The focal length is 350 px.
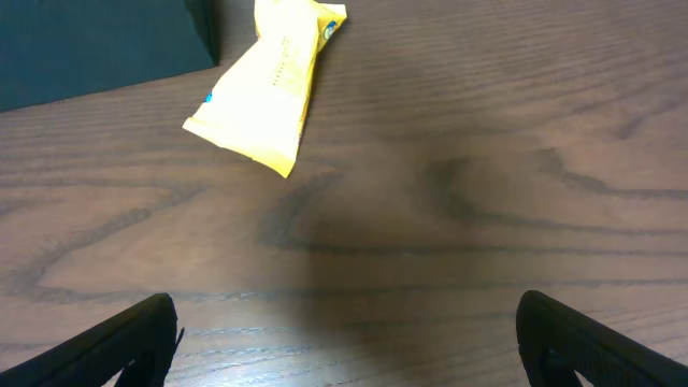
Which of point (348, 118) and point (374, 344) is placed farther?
point (348, 118)

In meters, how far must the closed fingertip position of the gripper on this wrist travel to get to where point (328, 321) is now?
0.10

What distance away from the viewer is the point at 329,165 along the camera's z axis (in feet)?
0.70

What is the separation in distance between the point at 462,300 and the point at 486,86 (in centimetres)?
13.9

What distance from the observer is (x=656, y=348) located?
182mm

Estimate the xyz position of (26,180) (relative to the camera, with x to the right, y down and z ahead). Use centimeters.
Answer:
(-19.3, -0.7, 21.1)

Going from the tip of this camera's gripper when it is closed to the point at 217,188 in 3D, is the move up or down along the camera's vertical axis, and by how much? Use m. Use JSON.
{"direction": "up", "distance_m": 0.037}

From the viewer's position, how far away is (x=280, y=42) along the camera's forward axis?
20.4 cm

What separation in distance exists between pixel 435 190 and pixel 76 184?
21.8 centimetres

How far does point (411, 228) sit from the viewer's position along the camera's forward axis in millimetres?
202

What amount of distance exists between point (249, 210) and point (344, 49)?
128mm

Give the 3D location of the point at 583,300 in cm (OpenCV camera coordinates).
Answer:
(13.3, 5.9, 18.9)

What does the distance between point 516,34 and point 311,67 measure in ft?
0.49

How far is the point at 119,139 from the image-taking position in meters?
0.22

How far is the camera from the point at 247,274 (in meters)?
0.19

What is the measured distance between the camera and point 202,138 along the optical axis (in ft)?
0.72

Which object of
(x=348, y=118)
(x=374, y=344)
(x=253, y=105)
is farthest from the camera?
(x=348, y=118)

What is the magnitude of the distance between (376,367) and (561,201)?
0.14 metres

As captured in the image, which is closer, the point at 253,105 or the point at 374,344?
the point at 374,344

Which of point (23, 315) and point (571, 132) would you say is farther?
point (571, 132)

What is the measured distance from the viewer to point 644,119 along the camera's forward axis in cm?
22.4

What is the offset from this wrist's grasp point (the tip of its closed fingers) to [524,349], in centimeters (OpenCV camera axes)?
(4.8, 0.6, -0.4)

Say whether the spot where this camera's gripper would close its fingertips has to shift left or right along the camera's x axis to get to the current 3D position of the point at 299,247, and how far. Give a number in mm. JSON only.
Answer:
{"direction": "left", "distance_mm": 23}

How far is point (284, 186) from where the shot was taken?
21.0 centimetres

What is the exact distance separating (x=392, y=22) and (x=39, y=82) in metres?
0.23

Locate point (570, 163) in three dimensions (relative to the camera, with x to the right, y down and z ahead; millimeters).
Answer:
(142, -17, 214)

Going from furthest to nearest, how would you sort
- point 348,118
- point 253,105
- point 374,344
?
point 348,118 → point 253,105 → point 374,344
